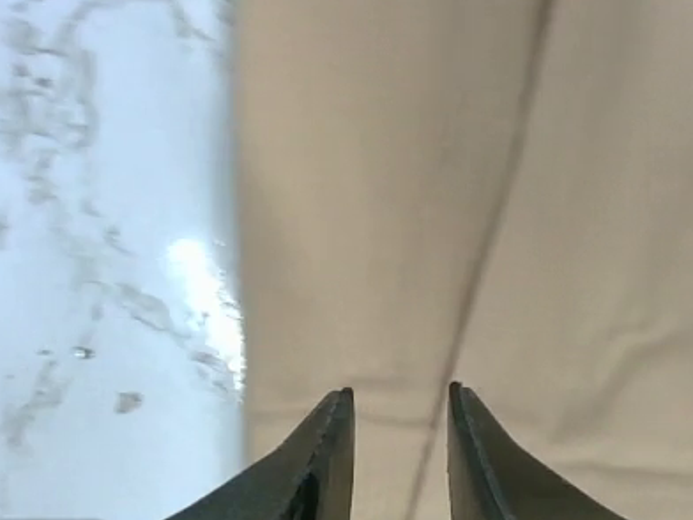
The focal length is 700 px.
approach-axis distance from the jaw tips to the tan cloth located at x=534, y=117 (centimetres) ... 14.0
